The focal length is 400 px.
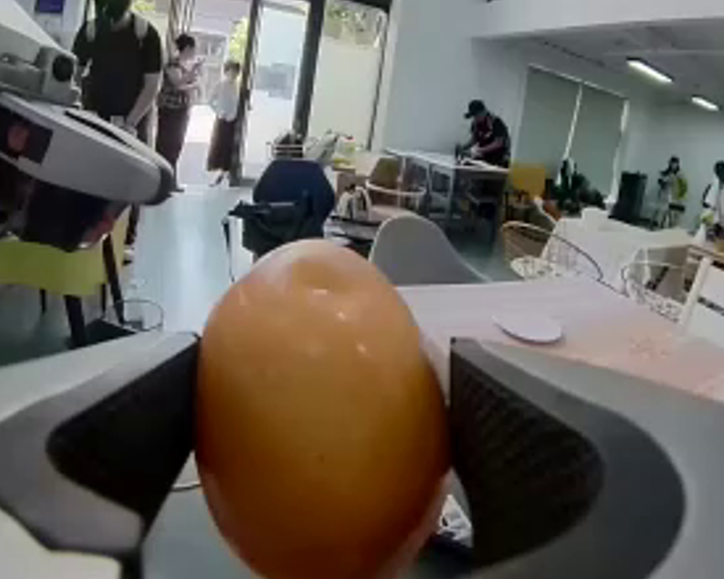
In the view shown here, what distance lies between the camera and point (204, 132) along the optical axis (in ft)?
13.235

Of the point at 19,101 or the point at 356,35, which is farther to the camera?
the point at 356,35

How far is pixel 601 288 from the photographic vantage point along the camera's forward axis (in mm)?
1114

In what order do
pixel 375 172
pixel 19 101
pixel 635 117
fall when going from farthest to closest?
pixel 635 117 > pixel 375 172 > pixel 19 101

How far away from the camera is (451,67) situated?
454.2 centimetres

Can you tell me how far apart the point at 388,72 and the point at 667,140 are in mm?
5246

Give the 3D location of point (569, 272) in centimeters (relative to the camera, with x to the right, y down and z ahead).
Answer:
(112.4, -4.4, 209.4)

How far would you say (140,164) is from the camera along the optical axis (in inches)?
6.79

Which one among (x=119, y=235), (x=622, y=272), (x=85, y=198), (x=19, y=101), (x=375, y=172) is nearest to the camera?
(x=19, y=101)

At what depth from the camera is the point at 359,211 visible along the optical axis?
141.22 inches

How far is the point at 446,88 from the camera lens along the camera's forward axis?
463.9 cm

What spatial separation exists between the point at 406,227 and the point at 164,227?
2414 millimetres

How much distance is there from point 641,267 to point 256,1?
4.318m

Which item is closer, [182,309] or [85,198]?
[85,198]

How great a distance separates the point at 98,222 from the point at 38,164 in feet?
0.177

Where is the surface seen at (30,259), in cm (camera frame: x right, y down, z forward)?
(-83.4, -1.8, 83.9)

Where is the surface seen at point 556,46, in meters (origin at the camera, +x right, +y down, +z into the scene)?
(3.186, -3.570, 5.093)

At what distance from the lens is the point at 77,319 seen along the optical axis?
97.9 cm

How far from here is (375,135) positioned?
15.359ft

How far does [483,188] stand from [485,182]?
71 millimetres

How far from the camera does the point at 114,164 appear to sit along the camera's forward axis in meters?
0.167

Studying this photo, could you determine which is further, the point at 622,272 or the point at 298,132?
the point at 298,132

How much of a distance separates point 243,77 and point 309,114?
0.908m
